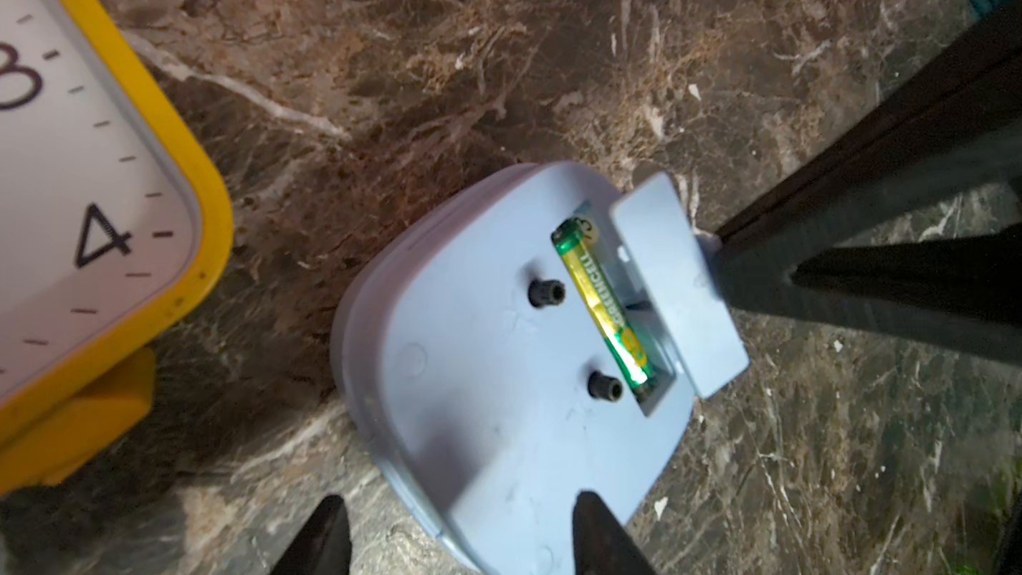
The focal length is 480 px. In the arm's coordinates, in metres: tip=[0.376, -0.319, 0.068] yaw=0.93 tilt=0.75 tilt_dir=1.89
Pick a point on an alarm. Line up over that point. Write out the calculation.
Alarm: pixel (497, 423)
Going straight down, the gripper lands at: (435, 500)
Offset right in the picture ≈ 0.015 m
Offset up in the picture ≈ 0.014 m
Picture right, in the arm's axes = (cos(yaw), sin(yaw)) = (cos(0.93), sin(0.93)) = (0.598, 0.802)
Picture up, in the arm's axes = (-sin(yaw), cos(yaw)) = (-0.802, 0.598)
Move = offset right × picture right + offset up × picture up = 0.015 × (0.598, 0.802) + 0.014 × (-0.802, 0.598) = (-0.002, 0.020) m
New position = tip + move = (0.376, -0.319) + (-0.002, 0.020) = (0.374, -0.299) m
Distance to move = √((-0.002)² + 0.020²) = 0.02010 m
Lined up already (within 0.02 m)? 0.02010 ≥ 0.02, so no
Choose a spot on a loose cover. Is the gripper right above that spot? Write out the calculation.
Loose cover: pixel (676, 281)
Going straight down, the gripper lands at: (435, 500)
Offset right in the picture ≈ 0.057 m
Offset up in the picture ≈ 0.045 m
Picture right, in the arm's axes = (cos(yaw), sin(yaw)) = (cos(0.93), sin(0.93)) = (0.598, 0.802)
Picture up, in the arm's axes = (-sin(yaw), cos(yaw)) = (-0.802, 0.598)
Move = offset right × picture right + offset up × picture up = 0.057 × (0.598, 0.802) + 0.045 × (-0.802, 0.598) = (-0.002, 0.073) m
New position = tip + move = (0.376, -0.319) + (-0.002, 0.073) = (0.374, -0.246) m
Distance to move = √((-0.002)² + 0.073²) = 0.073 m
Lined up (within 0.02 m)? 0.073 ≥ 0.02, so no
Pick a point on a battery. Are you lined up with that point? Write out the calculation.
Battery: pixel (601, 297)
Going straight down, the gripper lands at: (435, 500)
Offset right in the picture ≈ 0.047 m
Offset up in the picture ≈ 0.041 m
Picture right, in the arm's axes = (cos(yaw), sin(yaw)) = (cos(0.93), sin(0.93)) = (0.598, 0.802)
Picture up, in the arm's axes = (-sin(yaw), cos(yaw)) = (-0.802, 0.598)
Move = offset right × picture right + offset up × picture up = 0.047 × (0.598, 0.802) + 0.041 × (-0.802, 0.598) = (-0.005, 0.062) m
New position = tip + move = (0.376, -0.319) + (-0.005, 0.062) = (0.371, -0.257) m
Distance to move = √((-0.005)² + 0.062²) = 0.062 m
Lined up (within 0.02 m)? 0.062 ≥ 0.02, so no
